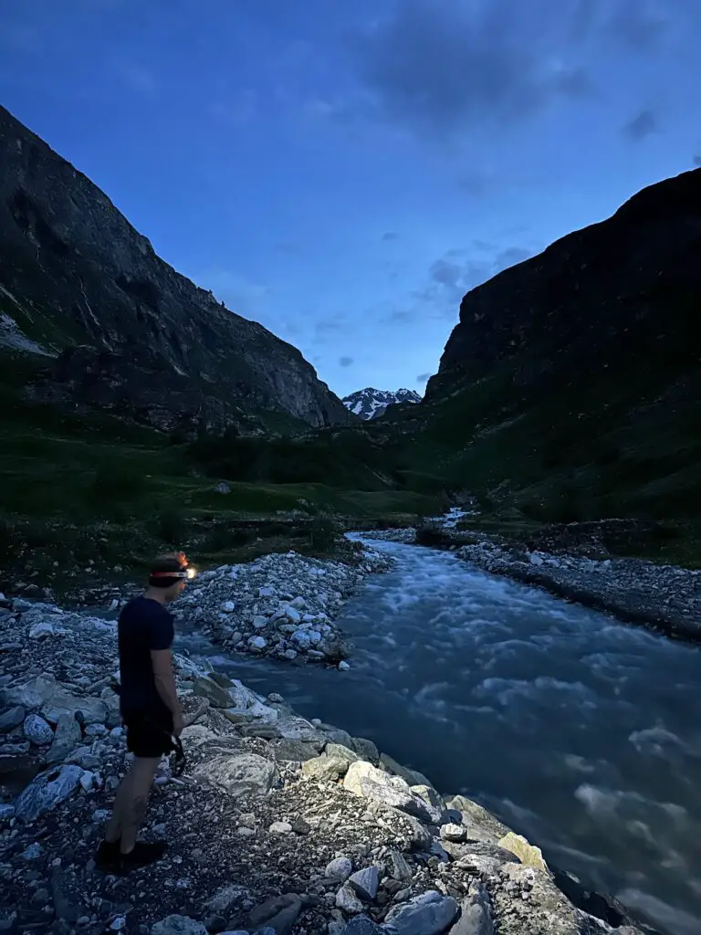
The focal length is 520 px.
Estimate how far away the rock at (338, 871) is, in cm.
565.6
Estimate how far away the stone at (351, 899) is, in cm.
517.2
